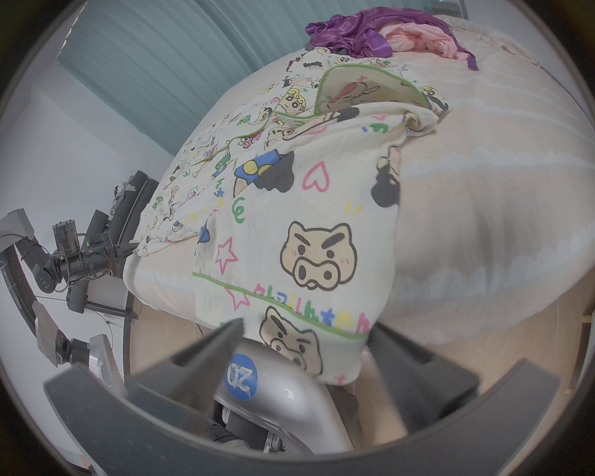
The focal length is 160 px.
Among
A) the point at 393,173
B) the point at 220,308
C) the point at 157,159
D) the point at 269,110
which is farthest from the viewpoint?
the point at 157,159

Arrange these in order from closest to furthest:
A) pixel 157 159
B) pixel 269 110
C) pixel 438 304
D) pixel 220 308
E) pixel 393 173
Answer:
pixel 438 304, pixel 393 173, pixel 220 308, pixel 269 110, pixel 157 159

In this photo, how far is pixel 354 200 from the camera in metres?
0.089

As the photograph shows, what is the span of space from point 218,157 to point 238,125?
0.081 m

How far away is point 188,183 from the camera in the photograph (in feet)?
0.837

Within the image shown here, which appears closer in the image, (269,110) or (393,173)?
(393,173)

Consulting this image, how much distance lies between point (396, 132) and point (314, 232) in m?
0.090

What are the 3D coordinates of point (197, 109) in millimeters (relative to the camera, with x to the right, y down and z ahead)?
(-1066, -1384, 1256)

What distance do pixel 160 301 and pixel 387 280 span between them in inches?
11.73

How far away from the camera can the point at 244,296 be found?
106 mm

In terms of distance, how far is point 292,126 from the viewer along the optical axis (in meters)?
0.177

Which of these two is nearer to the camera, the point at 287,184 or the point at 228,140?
the point at 287,184

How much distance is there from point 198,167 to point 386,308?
0.348 meters

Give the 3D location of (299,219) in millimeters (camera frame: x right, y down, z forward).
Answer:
(1, -12, 101)

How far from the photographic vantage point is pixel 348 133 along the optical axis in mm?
95

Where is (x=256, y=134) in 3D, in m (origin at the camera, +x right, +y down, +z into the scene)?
(-0.059, -0.148, 0.202)

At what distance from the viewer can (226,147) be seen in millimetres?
226

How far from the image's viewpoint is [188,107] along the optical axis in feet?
3.947

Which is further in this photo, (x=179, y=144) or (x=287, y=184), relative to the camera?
(x=179, y=144)

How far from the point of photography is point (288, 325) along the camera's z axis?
8.9 cm

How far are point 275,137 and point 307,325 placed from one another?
0.180 m

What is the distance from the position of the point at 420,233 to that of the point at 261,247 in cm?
9.6

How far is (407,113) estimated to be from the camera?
81mm
